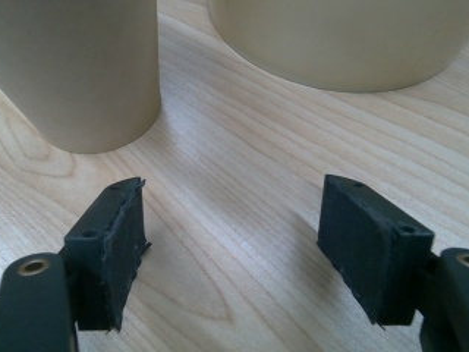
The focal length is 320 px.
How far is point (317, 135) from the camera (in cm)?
13.0
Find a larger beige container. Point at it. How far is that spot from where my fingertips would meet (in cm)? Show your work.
Where the fingertips would meet: at (231, 194), depth ≈ 11.2 cm
Larger beige container: at (352, 46), depth ≈ 12.4 cm
Ahead = object depth - fingertip depth = 12.4 - 11.2 = 1.2 cm
Right of the fingertips ≈ 4.8 cm
Down from the fingertips ≈ -5.7 cm
Distance = √(ahead² + right² + down²) = √(1.2² + 4.8² + (-5.7)²) = 7.5 cm
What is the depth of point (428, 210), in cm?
11.3
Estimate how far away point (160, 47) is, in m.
0.159
